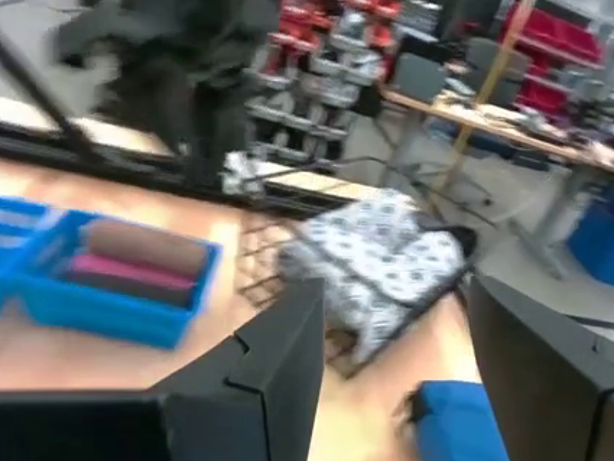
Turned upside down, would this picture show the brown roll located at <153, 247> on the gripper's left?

no

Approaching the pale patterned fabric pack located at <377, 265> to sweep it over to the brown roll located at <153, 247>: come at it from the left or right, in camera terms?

right

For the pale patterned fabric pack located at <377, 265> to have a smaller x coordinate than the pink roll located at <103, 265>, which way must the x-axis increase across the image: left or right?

left

